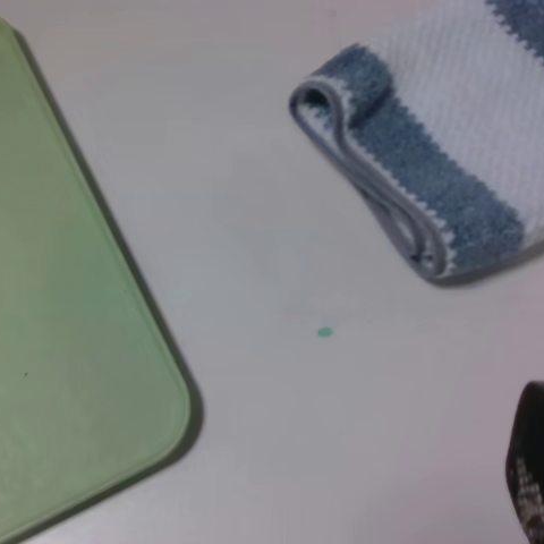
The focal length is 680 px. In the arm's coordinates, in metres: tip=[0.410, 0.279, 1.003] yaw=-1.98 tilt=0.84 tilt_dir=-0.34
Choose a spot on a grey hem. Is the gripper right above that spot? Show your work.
Grey hem: pixel (366, 192)
Spot straight below the gripper: (242, 543)
Error right in the image ≈ 0.084 m
Error up in the image ≈ 0.201 m
Image right, in the arm's axes = (cos(yaw), sin(yaw)) = (cos(-1.98), sin(-1.98)) = (-0.398, -0.917)
Image up, in the arm's axes = (-sin(yaw), cos(yaw)) = (0.917, -0.398)
Move = error right · image right + error up · image up = 0.084 · (-0.398, -0.917) + 0.201 · (0.917, -0.398) = (0.151, -0.157) m
Goal = tip + move = (0.410, 0.279) + (0.151, -0.157) = (0.561, 0.122) m
Length of the move = √(0.151² + (-0.157)²) = 0.218 m
Lined up (within 0.02 m)? 0.218 ≥ 0.02, so no
